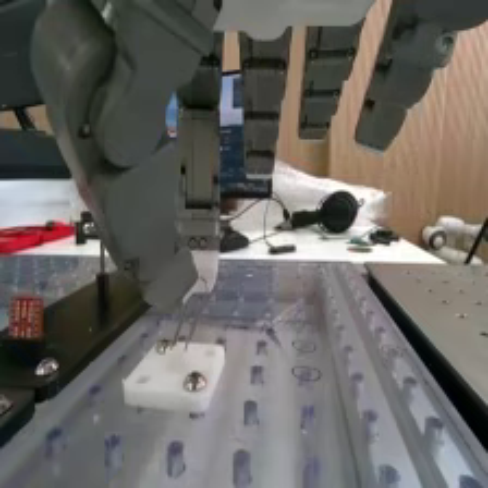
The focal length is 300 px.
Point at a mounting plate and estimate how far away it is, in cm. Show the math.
Position in the image: (175, 377)
Edges: (125, 377), (218, 377)
Span in the image = 218 - 125 = 93 px
Real span: about 4.3 cm
Distance = focal length * real span / span in the image = 300 * 4.3 / 93 = 13.9 cm
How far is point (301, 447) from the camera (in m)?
0.110
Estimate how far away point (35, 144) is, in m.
1.171
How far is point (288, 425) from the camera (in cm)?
11.9
